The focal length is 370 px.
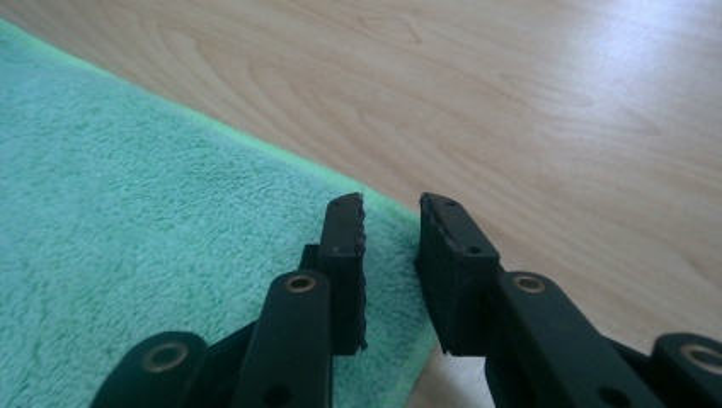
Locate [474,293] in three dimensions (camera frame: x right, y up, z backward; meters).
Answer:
(0.022, -0.017, -0.072)

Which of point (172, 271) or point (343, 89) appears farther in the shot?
point (343, 89)

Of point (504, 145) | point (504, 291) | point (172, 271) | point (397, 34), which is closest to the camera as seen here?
point (504, 291)

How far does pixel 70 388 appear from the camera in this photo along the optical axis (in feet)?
0.254

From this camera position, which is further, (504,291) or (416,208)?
(416,208)

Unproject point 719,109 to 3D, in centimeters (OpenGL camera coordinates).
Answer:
(13.9, 3.6, -14.3)

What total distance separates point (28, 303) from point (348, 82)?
12.1 centimetres

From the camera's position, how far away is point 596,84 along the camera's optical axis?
15.0cm

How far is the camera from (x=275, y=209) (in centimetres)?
10.0

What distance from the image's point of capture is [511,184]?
126mm

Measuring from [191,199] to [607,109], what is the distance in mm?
153

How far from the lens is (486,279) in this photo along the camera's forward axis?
2.80 inches

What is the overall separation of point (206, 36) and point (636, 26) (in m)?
0.195

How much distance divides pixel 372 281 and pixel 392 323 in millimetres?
11

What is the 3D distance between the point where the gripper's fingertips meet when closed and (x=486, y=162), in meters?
0.045

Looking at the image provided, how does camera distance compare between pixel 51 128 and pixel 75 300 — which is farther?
pixel 51 128

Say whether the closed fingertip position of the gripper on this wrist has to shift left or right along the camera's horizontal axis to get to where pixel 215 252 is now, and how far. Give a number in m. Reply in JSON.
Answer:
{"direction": "left", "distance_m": 0.045}

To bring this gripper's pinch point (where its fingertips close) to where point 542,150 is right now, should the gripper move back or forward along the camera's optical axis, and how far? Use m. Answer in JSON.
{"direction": "forward", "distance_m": 0.021}

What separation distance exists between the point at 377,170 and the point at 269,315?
0.077m

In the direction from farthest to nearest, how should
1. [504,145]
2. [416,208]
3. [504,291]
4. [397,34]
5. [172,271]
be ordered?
[397,34], [504,145], [416,208], [172,271], [504,291]

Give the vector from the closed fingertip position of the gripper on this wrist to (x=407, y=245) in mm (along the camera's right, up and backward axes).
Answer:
(4, -4, 16)

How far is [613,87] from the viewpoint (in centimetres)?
14.9

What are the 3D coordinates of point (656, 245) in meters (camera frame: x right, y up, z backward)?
(0.093, -0.013, -0.115)

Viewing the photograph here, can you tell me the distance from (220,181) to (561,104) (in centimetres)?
12.9

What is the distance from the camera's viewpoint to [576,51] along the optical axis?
16.0 centimetres

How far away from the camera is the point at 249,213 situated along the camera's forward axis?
3.91 inches

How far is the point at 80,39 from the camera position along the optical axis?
0.536 feet
